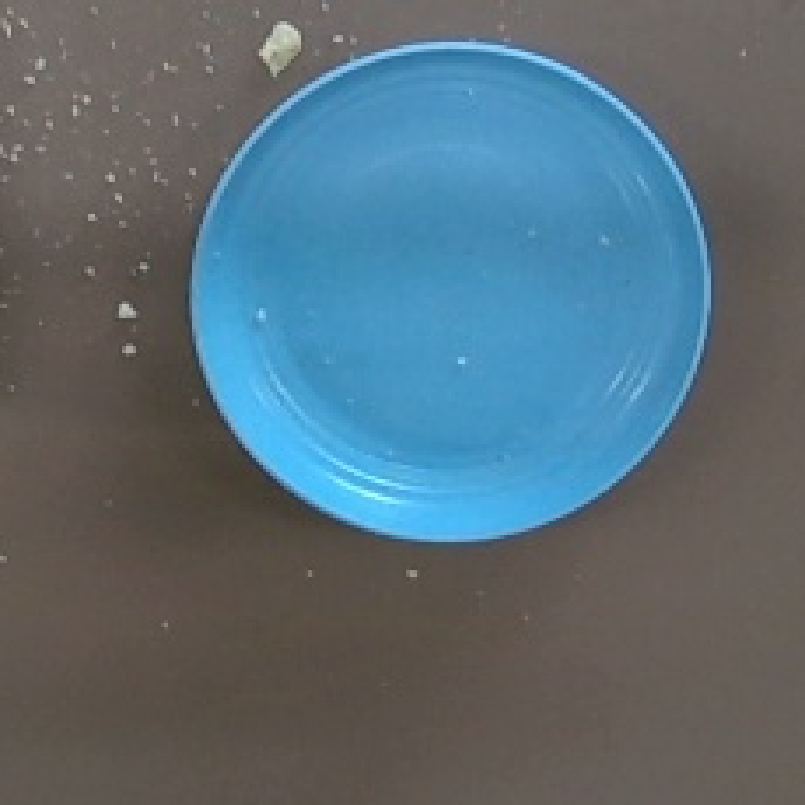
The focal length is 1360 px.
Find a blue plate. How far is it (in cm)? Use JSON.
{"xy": [453, 250], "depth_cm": 53.2}
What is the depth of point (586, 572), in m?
0.58
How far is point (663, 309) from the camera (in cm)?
52.8
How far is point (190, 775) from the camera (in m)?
0.61
